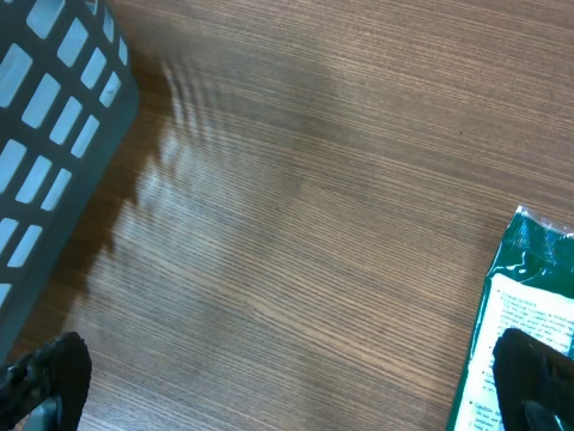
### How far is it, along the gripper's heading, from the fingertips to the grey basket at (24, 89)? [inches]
4.6

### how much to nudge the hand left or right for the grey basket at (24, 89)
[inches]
left 5.0

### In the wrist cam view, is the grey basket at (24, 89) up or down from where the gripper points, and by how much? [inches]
up 1.8

